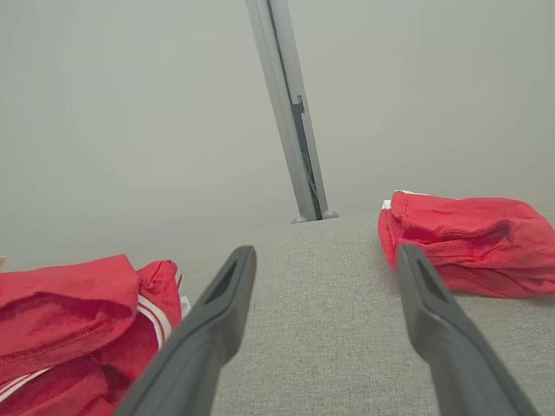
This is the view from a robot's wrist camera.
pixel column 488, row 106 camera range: 63.9 centimeters
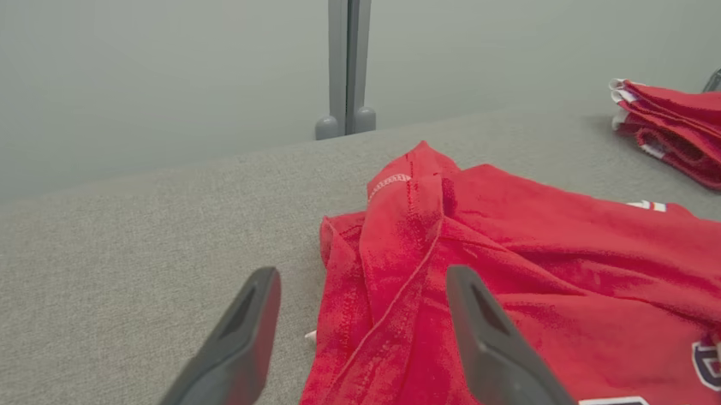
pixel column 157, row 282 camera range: 25.8 centimeters
